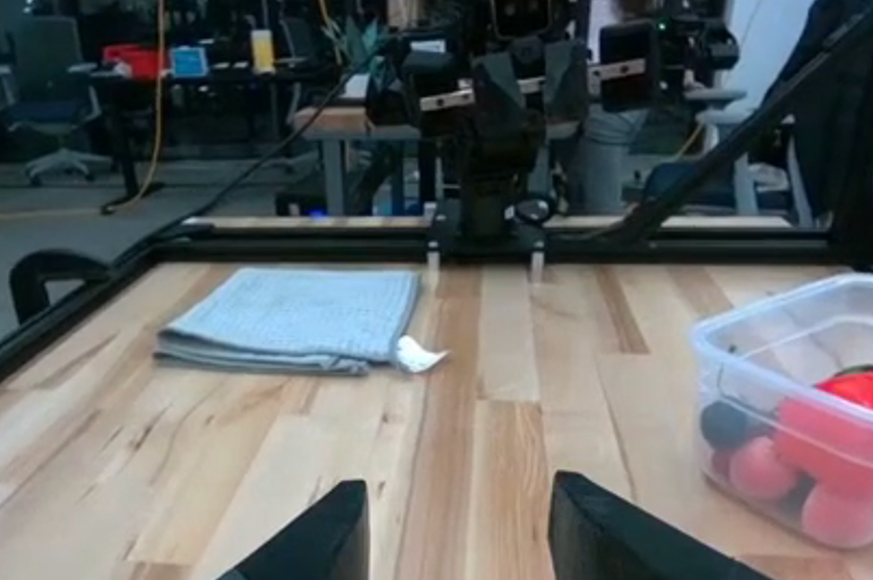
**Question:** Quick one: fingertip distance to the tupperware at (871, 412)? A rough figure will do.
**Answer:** Approx. 26 centimeters.

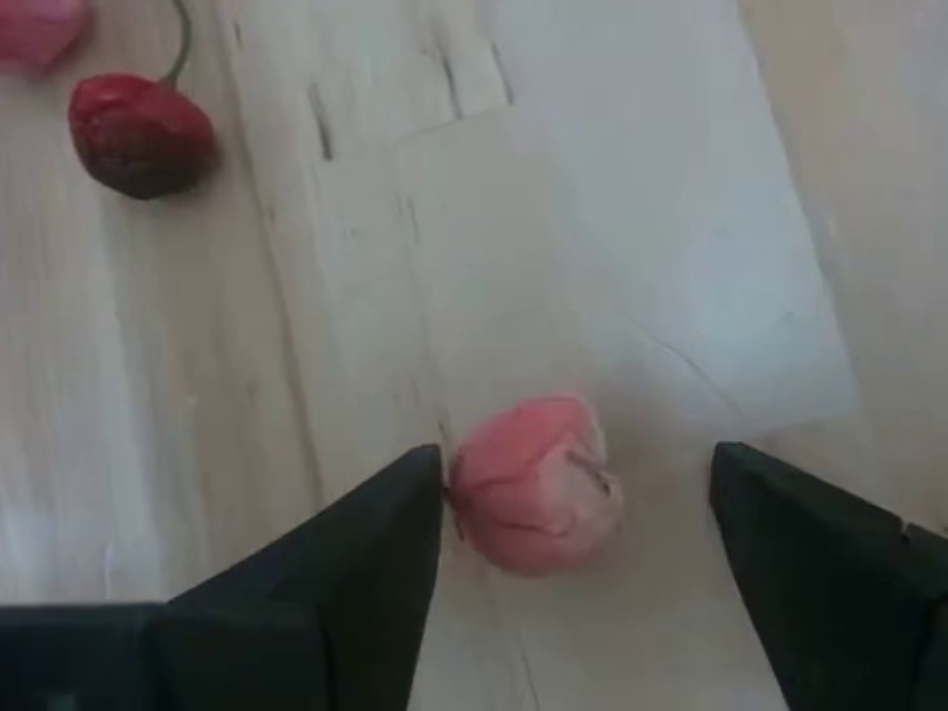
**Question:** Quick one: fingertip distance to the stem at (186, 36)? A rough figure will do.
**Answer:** Approx. 12 centimeters.

